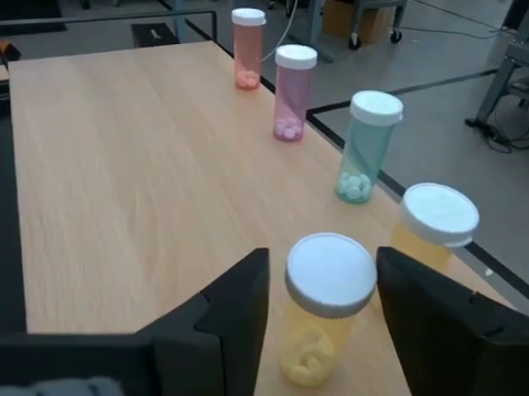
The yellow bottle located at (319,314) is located 1.6 centimeters from the end effector's fingertips.
